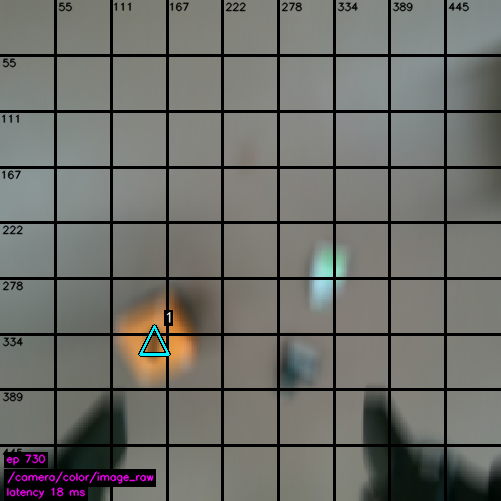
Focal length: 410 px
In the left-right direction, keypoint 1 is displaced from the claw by 13.9 centimetres left.
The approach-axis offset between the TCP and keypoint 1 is 34.0 centimetres.
